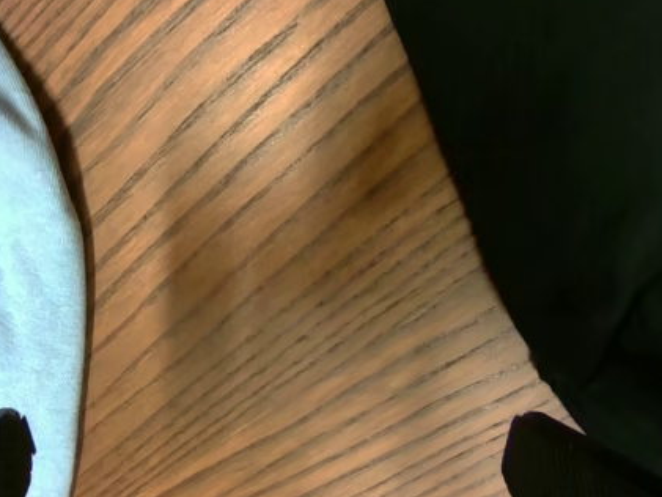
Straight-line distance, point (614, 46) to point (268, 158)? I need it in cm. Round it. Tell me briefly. ~9 cm
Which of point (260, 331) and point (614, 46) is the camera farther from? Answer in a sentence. Point (260, 331) is further away.
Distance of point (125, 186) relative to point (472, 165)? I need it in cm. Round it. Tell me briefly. Around 10 cm.
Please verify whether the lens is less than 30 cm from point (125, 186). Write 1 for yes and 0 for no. 1
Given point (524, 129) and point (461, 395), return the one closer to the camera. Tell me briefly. Point (524, 129).
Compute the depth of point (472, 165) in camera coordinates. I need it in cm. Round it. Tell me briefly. About 14 cm from the camera.
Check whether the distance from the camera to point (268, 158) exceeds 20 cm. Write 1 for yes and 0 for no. 0
